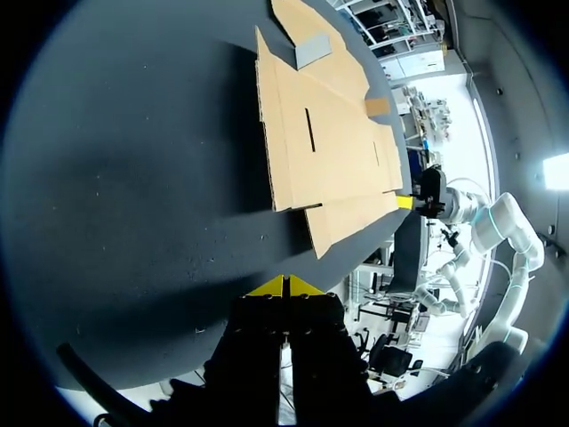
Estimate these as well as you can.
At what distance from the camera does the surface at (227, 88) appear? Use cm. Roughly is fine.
Approximately 10 cm

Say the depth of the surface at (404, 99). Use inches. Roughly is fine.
Approximately 105 in

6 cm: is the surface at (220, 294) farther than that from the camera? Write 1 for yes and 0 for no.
1

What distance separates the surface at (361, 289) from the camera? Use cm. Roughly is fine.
Approximately 158 cm

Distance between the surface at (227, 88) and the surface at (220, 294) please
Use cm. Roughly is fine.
Approximately 13 cm

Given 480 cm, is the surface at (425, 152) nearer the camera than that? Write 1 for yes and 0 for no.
1

